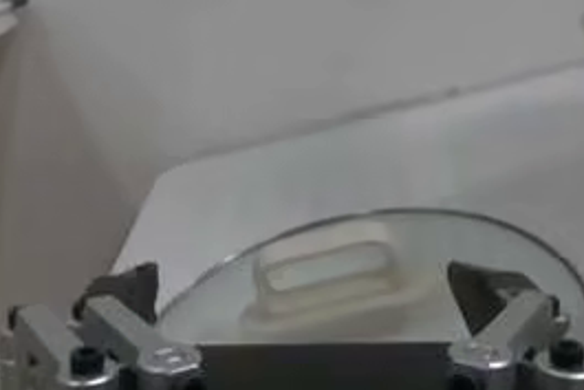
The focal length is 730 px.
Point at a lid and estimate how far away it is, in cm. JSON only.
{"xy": [340, 280], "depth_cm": 42.6}
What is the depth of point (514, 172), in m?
0.566
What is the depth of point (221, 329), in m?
0.471
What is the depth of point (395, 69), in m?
0.752
